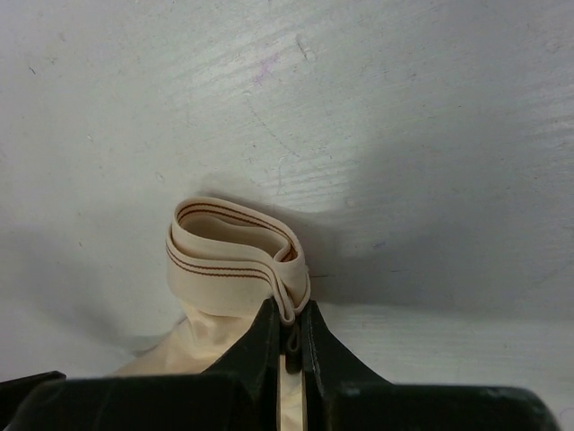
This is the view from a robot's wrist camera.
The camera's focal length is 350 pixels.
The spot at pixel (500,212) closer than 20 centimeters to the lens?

yes

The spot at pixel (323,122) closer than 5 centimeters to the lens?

no

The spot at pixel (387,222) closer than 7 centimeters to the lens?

no

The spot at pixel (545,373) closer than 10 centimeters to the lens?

no

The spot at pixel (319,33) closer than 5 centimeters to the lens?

no

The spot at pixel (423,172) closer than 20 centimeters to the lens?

yes

